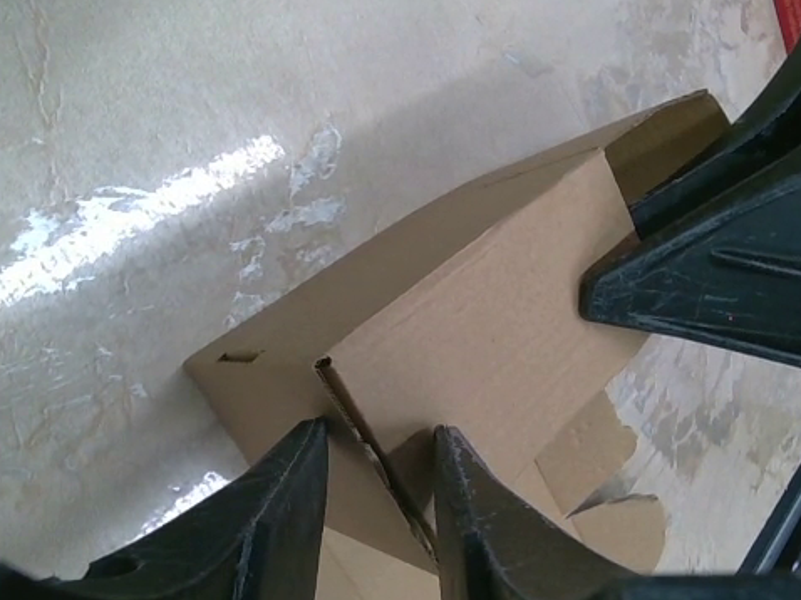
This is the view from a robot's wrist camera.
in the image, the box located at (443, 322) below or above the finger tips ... above
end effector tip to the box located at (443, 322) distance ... 3.0cm
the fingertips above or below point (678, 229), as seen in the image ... below
